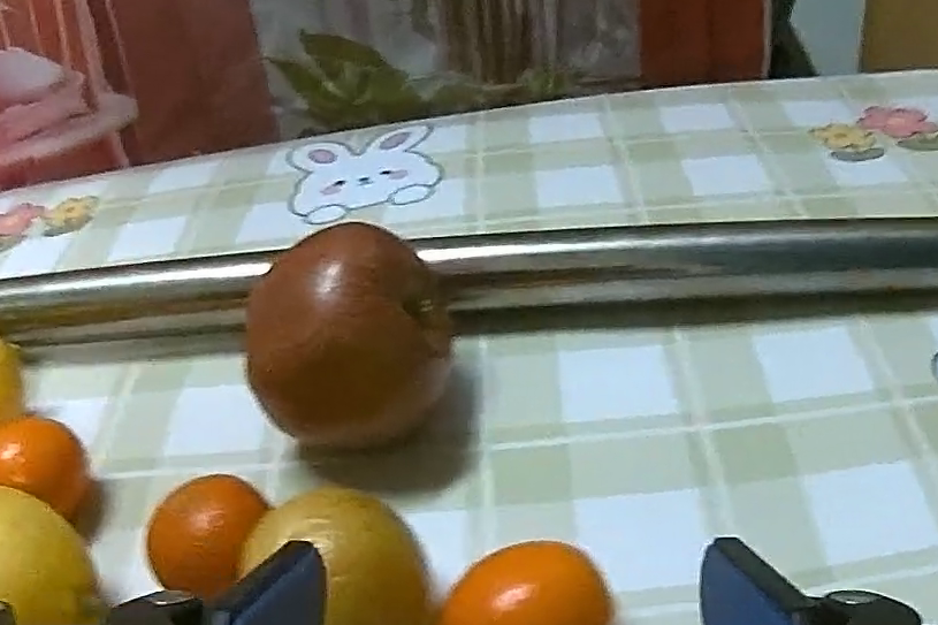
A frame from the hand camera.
Looking at the picture, what's the actual width of the dark red-brown fruit (centimeters)? 5.9cm
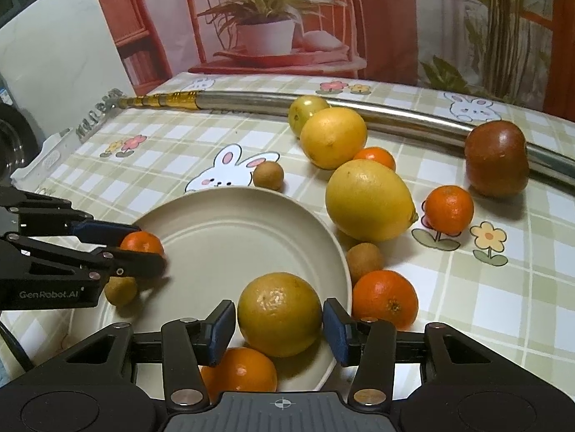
Looking at the picture, what's the actual width of the yellow-green fruit at column 368, row 200 (centimeters)? 5.2cm
